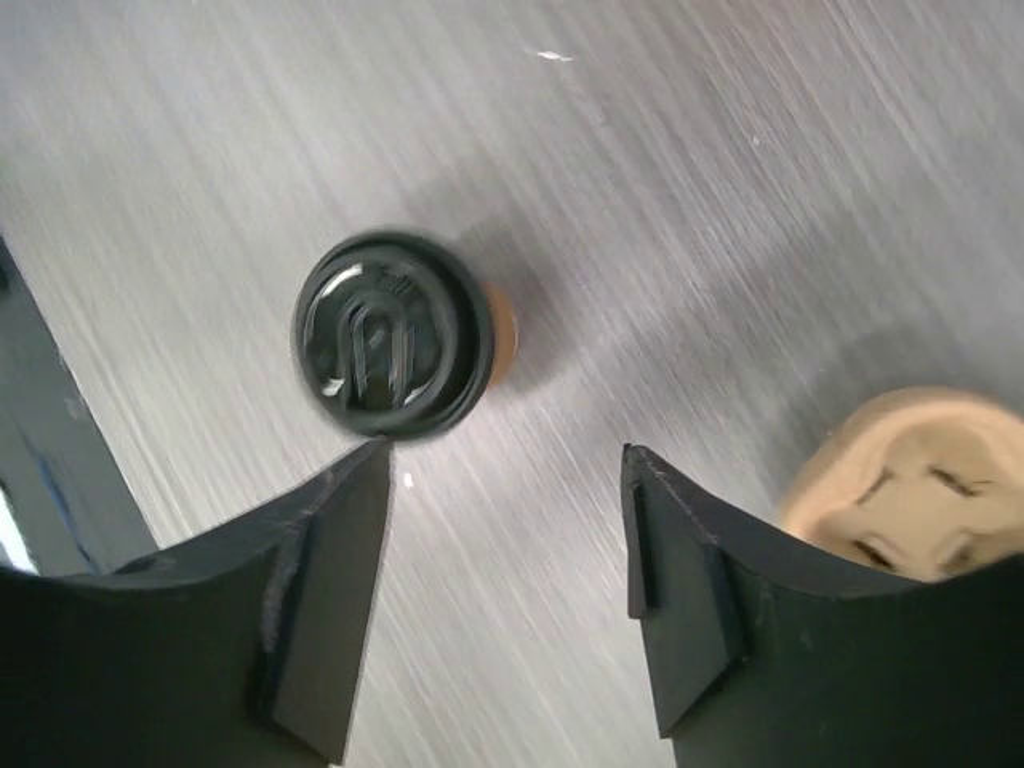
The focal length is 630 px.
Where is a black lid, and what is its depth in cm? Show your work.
Pixel: (392, 316)
Endpoints: (394, 232), (394, 437)
Size in the image = 437 − 232 = 205 px
Real size ≈ 8.1 cm
Distance from the camera = focal length × real size ÷ size in the image = 630 × 8.1 ÷ 205 = 24.9 cm
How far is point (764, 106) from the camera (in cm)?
29.1
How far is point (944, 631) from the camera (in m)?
0.042
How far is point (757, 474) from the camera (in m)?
0.308
